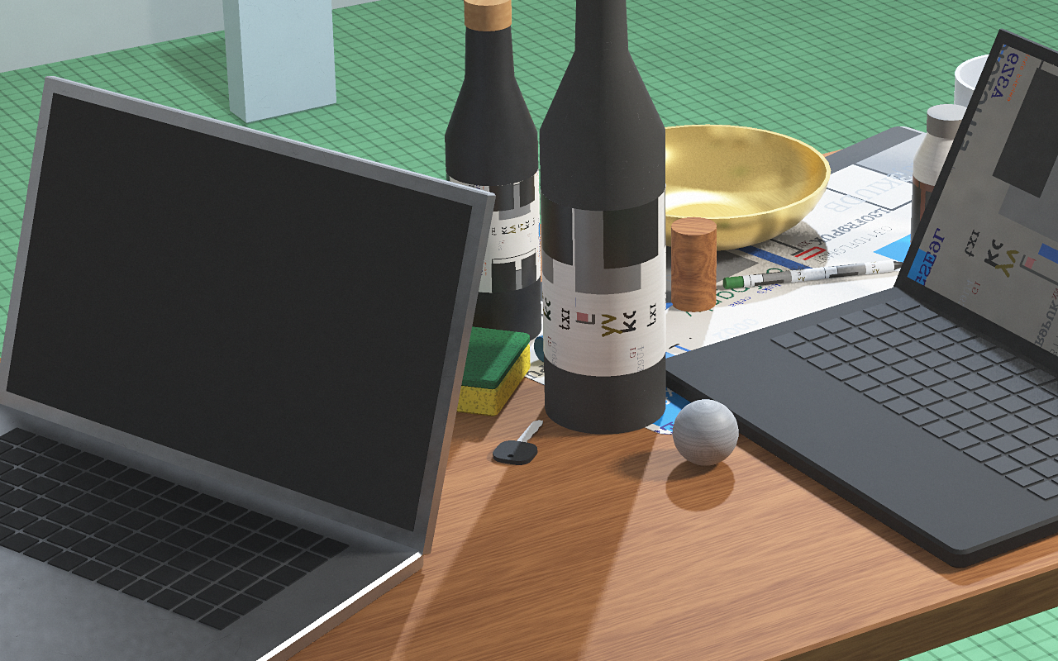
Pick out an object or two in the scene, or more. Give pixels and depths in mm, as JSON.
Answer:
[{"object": "ball", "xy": [705, 432], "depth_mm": 1832}]

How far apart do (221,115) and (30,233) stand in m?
2.46

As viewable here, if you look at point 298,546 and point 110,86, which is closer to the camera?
point 298,546

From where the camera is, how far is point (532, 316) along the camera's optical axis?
2.01 m

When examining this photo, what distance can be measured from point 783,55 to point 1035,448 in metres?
2.73

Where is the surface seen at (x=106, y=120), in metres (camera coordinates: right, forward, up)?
(-0.257, 1.866, 0.128)

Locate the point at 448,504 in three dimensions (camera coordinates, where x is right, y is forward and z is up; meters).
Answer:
(-0.048, 1.819, -0.103)

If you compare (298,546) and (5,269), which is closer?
(298,546)

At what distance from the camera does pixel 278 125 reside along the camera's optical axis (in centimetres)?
431.4

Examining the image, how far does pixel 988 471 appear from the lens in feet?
5.96

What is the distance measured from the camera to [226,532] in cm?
176.7

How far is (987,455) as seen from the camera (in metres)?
1.83

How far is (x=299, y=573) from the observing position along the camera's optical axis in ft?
5.65

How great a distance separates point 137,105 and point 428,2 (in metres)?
2.94

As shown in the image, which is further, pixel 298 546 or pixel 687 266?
pixel 687 266

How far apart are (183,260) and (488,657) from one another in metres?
0.33

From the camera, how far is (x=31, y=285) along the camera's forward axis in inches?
74.99

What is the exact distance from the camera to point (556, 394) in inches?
74.81
